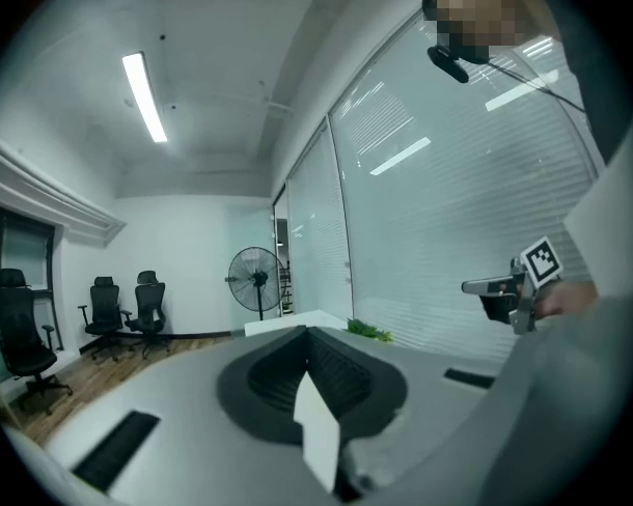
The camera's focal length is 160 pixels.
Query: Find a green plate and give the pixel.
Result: I don't see a green plate.
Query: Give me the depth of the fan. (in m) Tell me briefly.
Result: Measured from the camera, the fan is 1.75 meters away.
